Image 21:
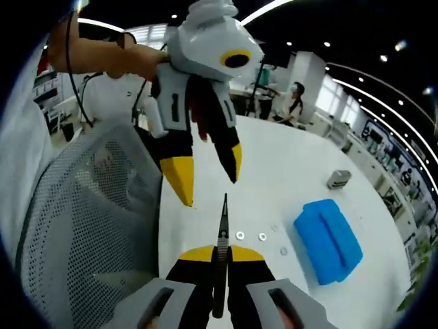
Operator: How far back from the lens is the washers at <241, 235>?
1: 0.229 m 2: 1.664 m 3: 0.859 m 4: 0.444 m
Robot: 1: 0.229 m
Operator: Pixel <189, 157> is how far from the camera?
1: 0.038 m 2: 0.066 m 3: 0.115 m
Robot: 3: 0.115 m
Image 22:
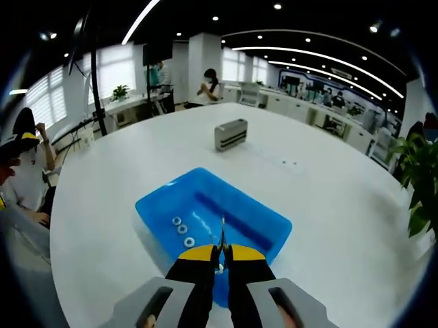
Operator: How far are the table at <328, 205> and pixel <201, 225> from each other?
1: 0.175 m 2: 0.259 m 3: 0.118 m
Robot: 2: 0.259 m
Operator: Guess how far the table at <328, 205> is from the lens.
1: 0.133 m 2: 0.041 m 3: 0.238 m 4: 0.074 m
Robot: 3: 0.238 m
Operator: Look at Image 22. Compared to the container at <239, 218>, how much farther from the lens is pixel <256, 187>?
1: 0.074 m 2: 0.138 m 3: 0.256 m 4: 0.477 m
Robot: 1: 0.074 m
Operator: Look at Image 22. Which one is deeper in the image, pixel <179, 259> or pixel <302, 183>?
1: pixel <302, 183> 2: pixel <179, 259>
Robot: 1: pixel <302, 183>
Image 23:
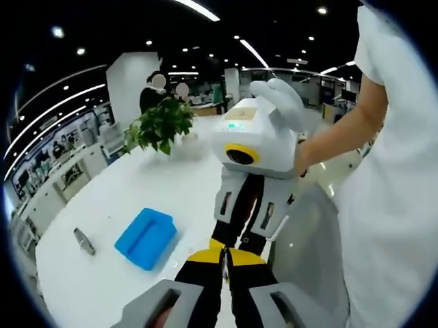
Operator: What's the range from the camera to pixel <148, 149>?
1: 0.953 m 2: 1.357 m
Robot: 1: 0.953 m
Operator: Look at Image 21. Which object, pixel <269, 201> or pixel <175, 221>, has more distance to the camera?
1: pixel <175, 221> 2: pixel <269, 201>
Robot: 2: pixel <269, 201>
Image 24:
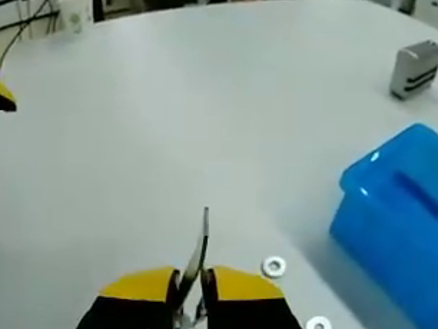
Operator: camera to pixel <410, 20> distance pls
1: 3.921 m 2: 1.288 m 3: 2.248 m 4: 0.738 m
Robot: 4: 0.738 m
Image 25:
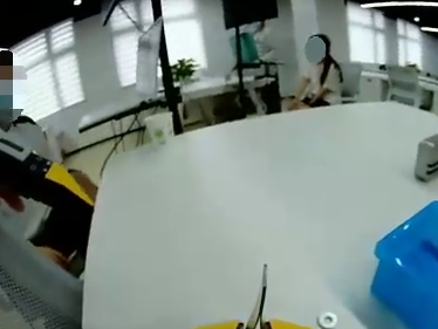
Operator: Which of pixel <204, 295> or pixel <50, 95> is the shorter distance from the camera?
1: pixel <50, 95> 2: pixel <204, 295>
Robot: 2: pixel <204, 295>
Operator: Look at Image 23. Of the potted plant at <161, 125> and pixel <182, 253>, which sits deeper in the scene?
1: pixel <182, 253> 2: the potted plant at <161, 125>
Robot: 2: the potted plant at <161, 125>
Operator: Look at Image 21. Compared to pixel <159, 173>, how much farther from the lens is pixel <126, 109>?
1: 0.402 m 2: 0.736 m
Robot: 1: 0.402 m
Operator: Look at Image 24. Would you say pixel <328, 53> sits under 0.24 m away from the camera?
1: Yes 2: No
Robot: 2: No
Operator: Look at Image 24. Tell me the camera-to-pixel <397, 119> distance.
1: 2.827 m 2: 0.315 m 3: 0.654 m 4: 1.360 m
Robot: 2: 0.315 m
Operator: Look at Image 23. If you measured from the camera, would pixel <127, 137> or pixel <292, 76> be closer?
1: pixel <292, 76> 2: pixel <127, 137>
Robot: 2: pixel <127, 137>
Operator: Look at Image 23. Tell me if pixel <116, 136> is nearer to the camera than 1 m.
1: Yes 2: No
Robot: 2: No
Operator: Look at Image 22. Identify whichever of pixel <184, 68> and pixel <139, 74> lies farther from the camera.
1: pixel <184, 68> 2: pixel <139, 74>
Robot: 1: pixel <184, 68>
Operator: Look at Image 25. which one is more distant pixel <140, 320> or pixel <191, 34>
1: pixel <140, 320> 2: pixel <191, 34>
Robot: 2: pixel <191, 34>
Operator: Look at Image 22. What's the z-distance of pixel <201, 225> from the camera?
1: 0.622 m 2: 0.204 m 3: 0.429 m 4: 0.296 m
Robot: 2: 0.204 m
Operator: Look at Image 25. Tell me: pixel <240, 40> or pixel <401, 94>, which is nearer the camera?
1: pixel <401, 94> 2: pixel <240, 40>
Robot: 2: pixel <240, 40>
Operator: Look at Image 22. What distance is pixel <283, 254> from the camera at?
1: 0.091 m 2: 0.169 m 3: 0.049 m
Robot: 2: 0.169 m
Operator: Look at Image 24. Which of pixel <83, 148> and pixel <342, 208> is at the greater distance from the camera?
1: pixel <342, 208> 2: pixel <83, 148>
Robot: 2: pixel <83, 148>
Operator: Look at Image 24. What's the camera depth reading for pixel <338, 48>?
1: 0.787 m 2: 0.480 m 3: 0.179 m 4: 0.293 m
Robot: 2: 0.480 m
